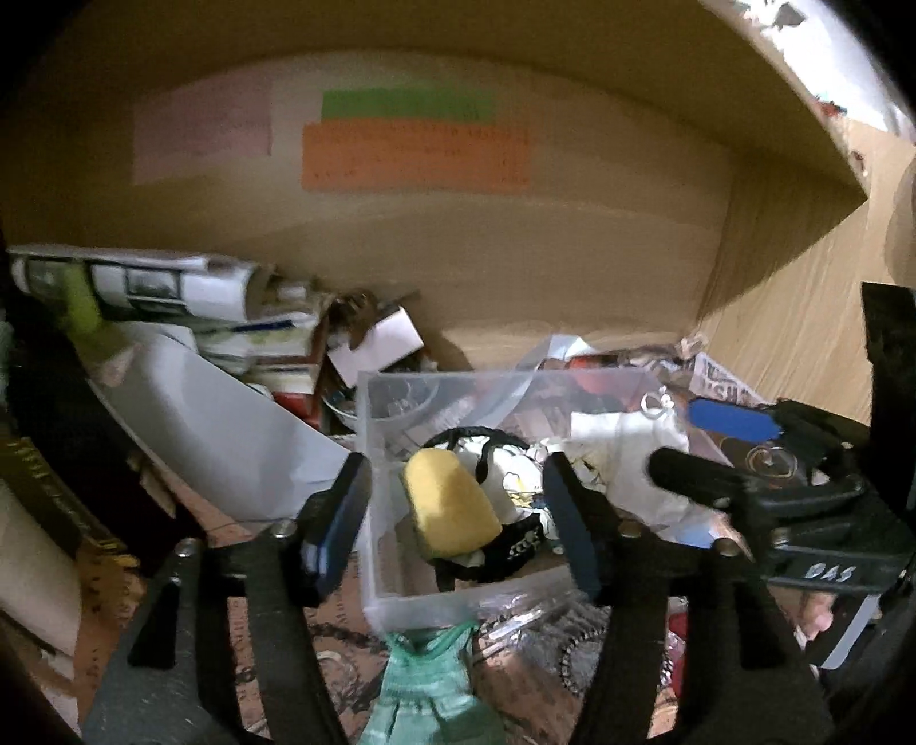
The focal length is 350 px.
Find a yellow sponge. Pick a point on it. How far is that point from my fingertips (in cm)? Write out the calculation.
Where the fingertips would meet: pixel (457, 463), depth ≈ 13.1 cm
Yellow sponge: pixel (456, 521), depth ≈ 17.5 cm
Forward = object depth - fingertip depth = 17.5 - 13.1 = 4.4 cm
Right of the fingertips ≈ -0.1 cm
Down from the fingertips ≈ 4.5 cm
Total distance = √(forward² + right² + down²) = √(4.4² + (-0.1)² + 4.5²) = 6.3 cm
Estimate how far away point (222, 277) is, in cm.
16.1
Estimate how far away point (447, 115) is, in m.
0.242
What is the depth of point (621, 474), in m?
0.233
